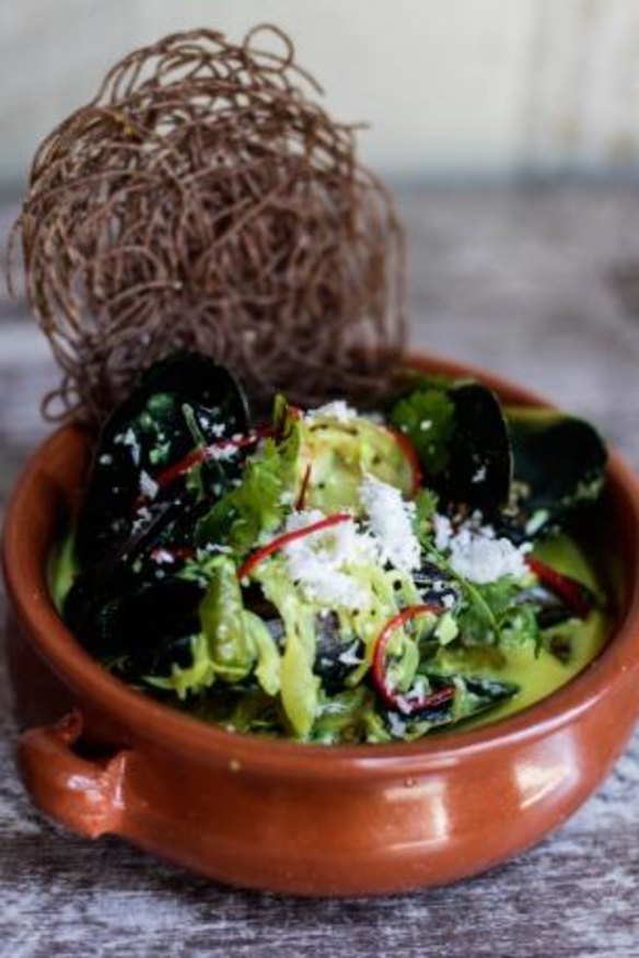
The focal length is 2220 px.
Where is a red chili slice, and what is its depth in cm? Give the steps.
Location: (288, 539)
Edges: (237, 570), (346, 512)
Apparent span = sqrt((346 - 237)^2 + (570 - 512)^2) = 123 px
True span ≈ 2.9 cm
Distance = focal length * true span / apparent span = 2220 * 2.9 / 123 = 52.3 cm
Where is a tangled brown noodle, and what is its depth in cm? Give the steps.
Location: (210, 230)
Edges: (33, 164), (401, 302)
Apparent span = sqrt((401 - 33)^2 + (302 - 164)^2) = 393 px
True span ≈ 11.1 cm
Distance = focal length * true span / apparent span = 2220 * 11.1 / 393 = 62.7 cm
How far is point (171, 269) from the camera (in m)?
0.63
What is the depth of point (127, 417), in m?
0.58
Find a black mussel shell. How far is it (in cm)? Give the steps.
Location: (150, 509)
Edges: (106, 657), (196, 355)
Apparent span = sqrt((196 - 106)^2 + (657 - 355)^2) = 315 px
True span ≈ 8.1 cm
Distance = focal length * true span / apparent span = 2220 * 8.1 / 315 = 57.1 cm
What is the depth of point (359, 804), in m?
0.52
